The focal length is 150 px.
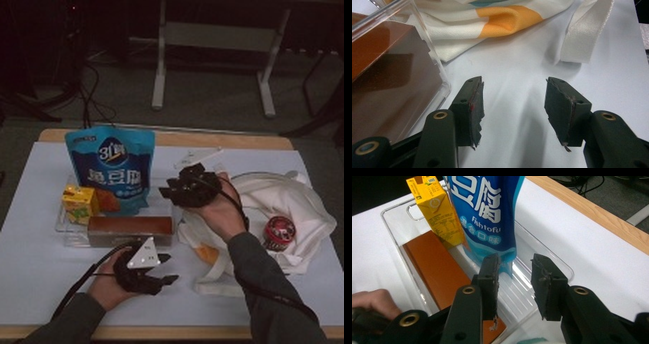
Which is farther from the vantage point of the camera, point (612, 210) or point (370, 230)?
point (612, 210)

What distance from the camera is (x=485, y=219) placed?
149 mm

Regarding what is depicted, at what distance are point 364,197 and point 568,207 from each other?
1.19m

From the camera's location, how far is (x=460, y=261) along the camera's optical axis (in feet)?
0.91

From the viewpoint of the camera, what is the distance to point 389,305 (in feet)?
0.53

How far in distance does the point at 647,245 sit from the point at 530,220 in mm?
241

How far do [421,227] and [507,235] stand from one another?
0.24 m

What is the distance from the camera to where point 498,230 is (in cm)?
15.5

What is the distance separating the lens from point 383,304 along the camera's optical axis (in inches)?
6.21

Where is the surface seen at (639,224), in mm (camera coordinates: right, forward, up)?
(1039, 1135, 270)

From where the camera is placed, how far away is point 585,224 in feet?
1.04

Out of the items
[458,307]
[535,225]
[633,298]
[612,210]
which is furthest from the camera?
[612,210]

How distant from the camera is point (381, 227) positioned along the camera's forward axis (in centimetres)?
32.5

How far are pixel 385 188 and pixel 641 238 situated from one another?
130.3cm

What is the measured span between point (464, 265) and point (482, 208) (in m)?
0.14

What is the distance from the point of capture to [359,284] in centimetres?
25.6

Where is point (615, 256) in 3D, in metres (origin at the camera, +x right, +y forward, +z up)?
(0.209, 0.273, 0.005)

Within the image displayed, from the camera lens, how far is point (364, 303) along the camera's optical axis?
6.14 inches

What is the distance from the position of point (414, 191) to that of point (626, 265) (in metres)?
0.36

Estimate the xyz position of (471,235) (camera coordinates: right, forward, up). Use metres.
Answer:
(-0.035, 0.185, 0.030)

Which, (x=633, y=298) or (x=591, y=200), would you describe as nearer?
(x=633, y=298)

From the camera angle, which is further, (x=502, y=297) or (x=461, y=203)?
(x=502, y=297)

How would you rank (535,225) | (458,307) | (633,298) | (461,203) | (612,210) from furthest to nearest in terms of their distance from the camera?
(612,210) → (535,225) → (633,298) → (461,203) → (458,307)
